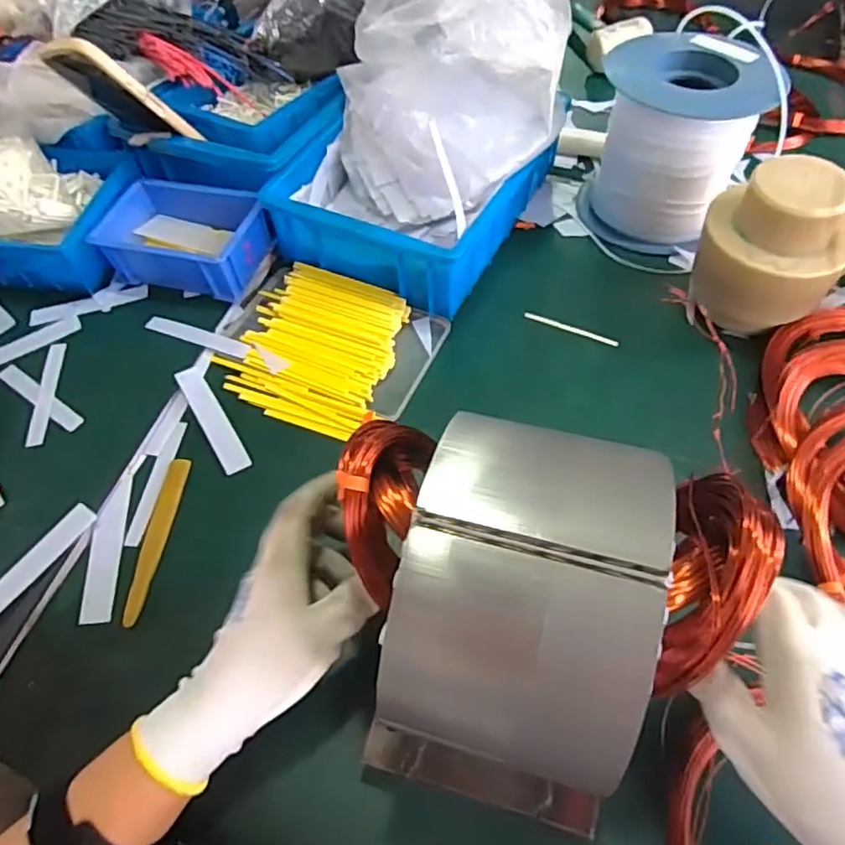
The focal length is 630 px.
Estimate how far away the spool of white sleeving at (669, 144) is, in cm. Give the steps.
Edges: (666, 32), (666, 255)
Real span across the line of sight ≈ 21.0 cm
Span in the image = 255 − 32 = 223 px
Depth = focal length × real span ÷ span in the image = 630 × 21.0 ÷ 223 = 59.3 cm
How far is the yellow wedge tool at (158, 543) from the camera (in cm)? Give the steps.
Edges: (183, 459), (123, 628)
Real span across the line of sight ≈ 13.2 cm
Span in the image = √((183 − 123)² + (628 − 459)²) = 179 px
Depth = focal length × real span ÷ span in the image = 630 × 13.2 ÷ 179 = 46.5 cm
